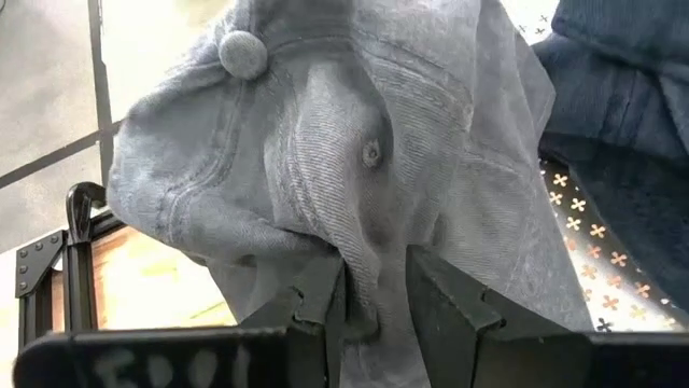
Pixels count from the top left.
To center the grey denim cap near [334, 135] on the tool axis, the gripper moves 14 mm left and 37 mm up.
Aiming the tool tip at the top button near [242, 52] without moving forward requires 46 mm left and 61 mm up.
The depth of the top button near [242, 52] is 119 mm.
